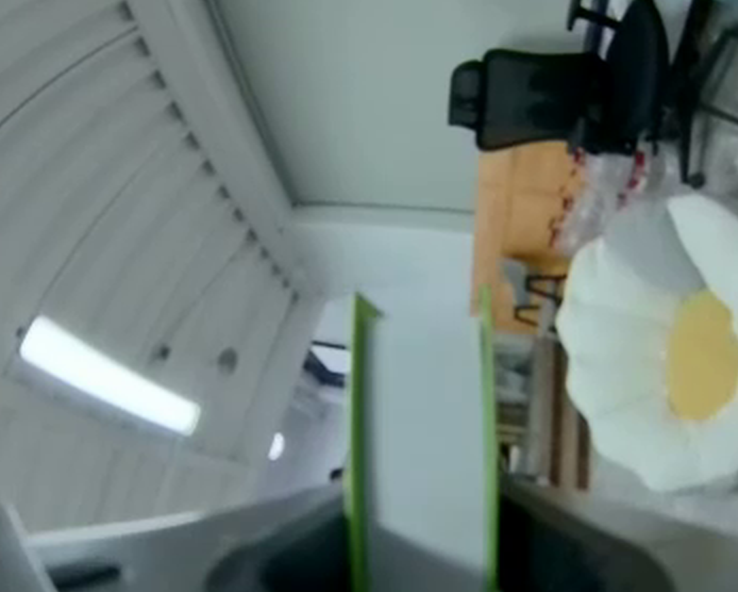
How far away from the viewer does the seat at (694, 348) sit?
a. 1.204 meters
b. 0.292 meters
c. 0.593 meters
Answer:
c
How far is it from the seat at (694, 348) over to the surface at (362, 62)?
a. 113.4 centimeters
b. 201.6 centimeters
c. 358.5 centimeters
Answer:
b
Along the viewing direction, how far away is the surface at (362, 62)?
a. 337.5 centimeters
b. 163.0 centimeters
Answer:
b
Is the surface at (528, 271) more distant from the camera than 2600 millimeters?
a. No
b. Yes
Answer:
a
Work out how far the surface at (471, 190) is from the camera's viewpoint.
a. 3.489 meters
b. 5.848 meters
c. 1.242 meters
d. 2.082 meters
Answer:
d
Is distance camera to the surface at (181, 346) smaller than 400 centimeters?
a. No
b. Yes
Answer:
b
